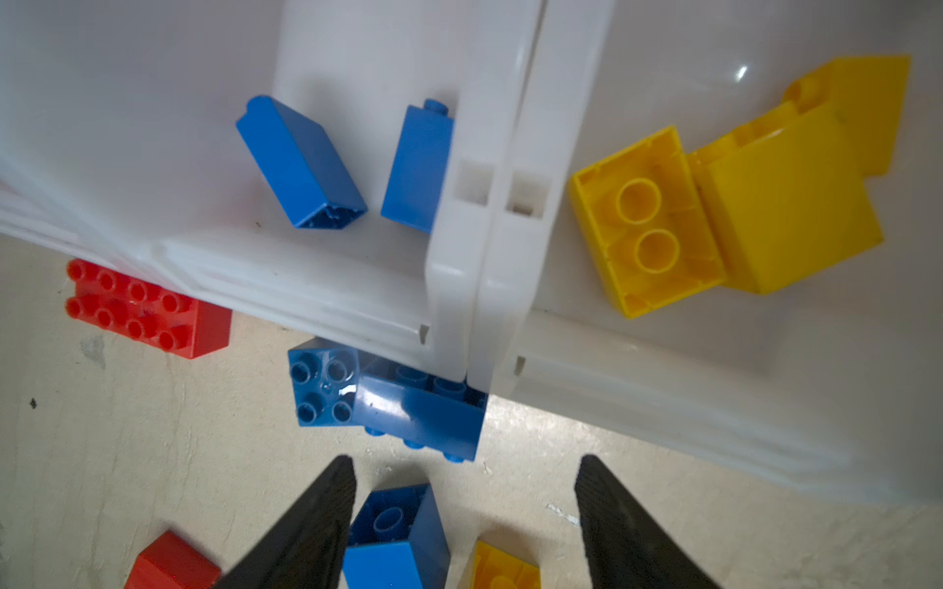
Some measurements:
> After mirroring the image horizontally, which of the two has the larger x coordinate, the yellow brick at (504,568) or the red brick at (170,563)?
the red brick
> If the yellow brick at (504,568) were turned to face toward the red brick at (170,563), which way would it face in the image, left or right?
left
